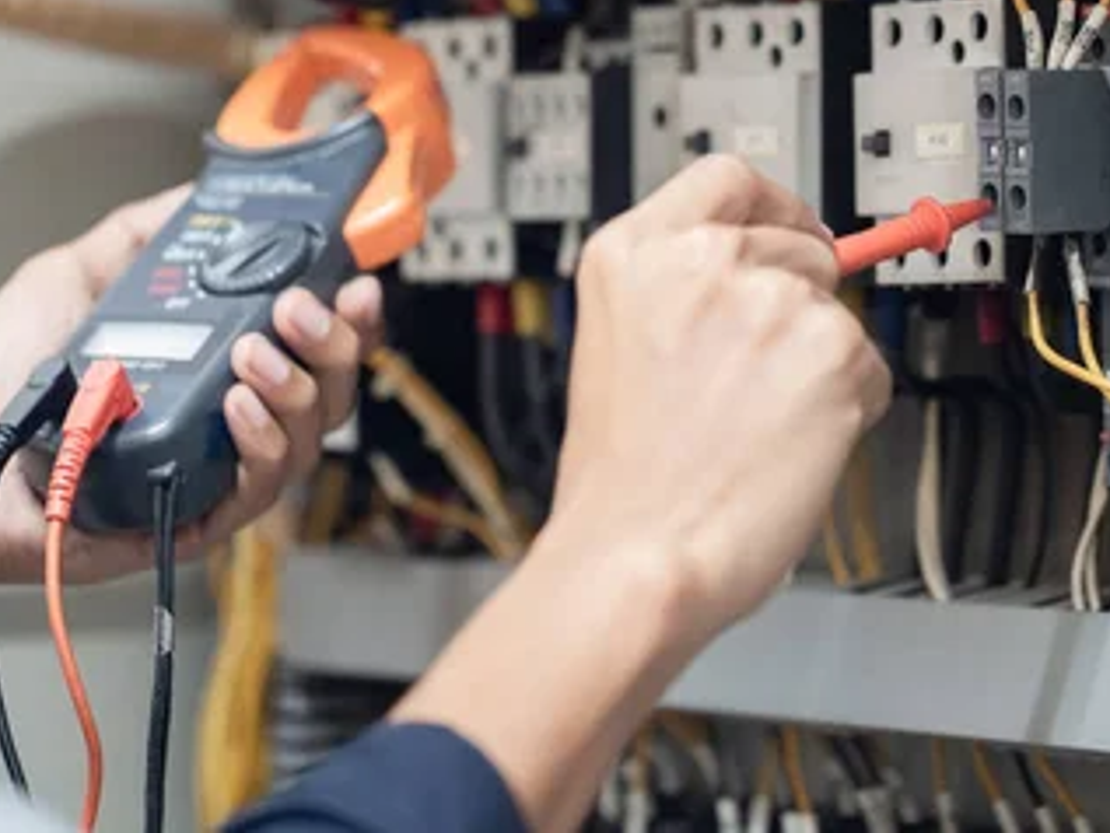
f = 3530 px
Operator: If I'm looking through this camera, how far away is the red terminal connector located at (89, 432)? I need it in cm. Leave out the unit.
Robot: 116.9
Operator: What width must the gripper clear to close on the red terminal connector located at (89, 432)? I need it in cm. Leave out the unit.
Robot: 1.4
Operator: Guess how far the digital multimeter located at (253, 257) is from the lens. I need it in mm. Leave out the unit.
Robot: 1251
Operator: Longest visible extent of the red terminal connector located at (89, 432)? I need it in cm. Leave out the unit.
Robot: 5.6
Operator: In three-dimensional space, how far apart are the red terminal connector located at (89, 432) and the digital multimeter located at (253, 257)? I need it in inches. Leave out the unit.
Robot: 4.3
